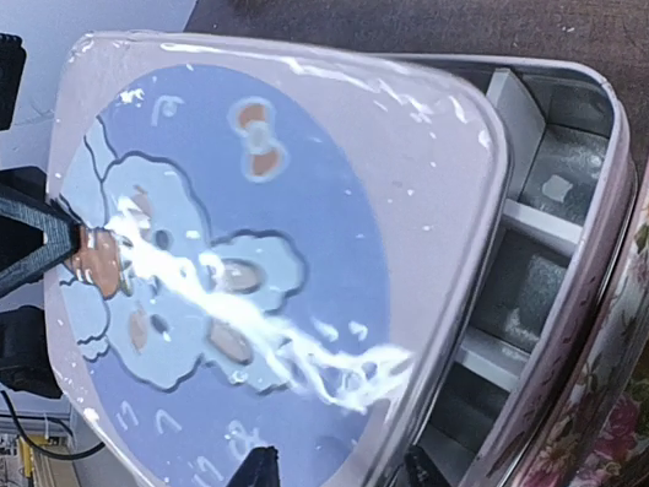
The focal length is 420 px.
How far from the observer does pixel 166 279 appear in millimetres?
141

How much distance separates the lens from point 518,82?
0.395ft

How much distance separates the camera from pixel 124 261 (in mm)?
152

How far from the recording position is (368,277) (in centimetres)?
10.2

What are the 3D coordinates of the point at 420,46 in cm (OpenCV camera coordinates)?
(5.3, -11.0, 21.1)

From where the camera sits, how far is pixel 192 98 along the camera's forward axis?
0.132 meters

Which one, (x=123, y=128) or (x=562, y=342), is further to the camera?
(x=123, y=128)

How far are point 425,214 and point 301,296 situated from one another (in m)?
0.041

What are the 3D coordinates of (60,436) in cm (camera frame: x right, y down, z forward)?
(-46.8, 34.1, 58.2)

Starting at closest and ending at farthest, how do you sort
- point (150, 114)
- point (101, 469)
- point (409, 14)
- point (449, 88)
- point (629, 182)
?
point (449, 88)
point (629, 182)
point (150, 114)
point (409, 14)
point (101, 469)

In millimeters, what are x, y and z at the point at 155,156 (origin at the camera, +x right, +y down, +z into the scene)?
(-62, -32, 141)

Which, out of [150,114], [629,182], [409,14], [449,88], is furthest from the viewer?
[409,14]

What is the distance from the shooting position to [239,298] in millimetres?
124

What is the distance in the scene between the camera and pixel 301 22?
0.301 meters

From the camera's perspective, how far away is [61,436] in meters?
0.584

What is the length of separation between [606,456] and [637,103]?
0.133 meters

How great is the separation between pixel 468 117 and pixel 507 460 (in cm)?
11.3

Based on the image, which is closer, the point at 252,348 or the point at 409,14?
the point at 252,348

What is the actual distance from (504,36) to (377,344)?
0.164m

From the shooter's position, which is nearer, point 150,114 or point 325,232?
point 325,232

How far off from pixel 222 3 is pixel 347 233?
1.504 ft

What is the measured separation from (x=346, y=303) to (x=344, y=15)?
0.238 meters

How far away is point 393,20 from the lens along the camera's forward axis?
23.0 centimetres
